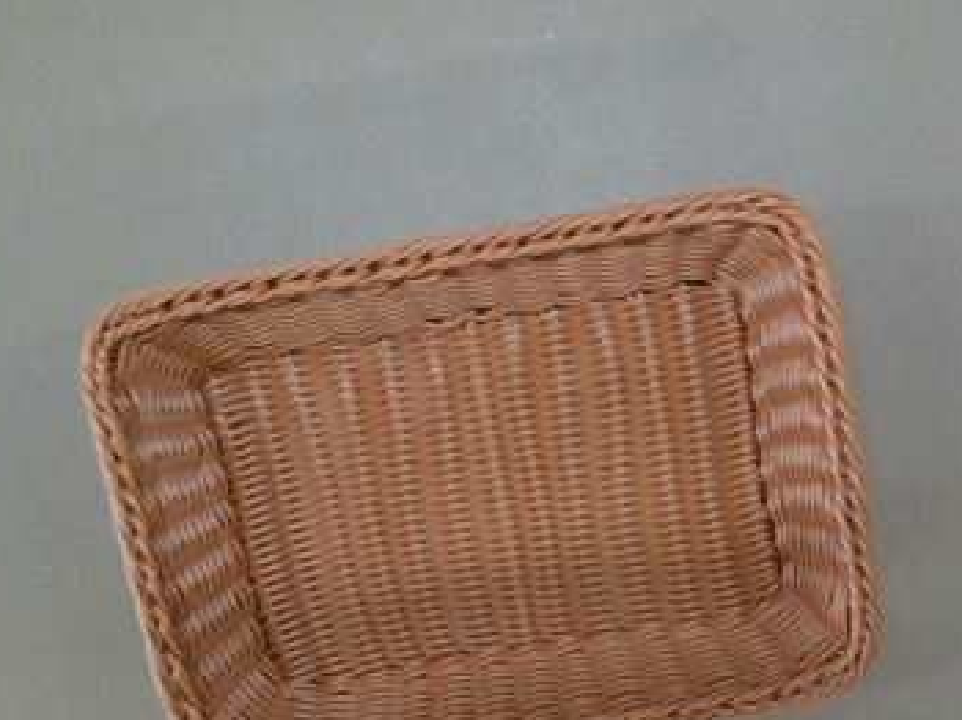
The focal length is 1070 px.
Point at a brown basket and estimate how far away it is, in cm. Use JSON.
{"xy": [460, 498], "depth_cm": 54.4}
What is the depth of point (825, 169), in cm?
52.9
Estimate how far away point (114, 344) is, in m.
0.47
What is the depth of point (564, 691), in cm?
53.1
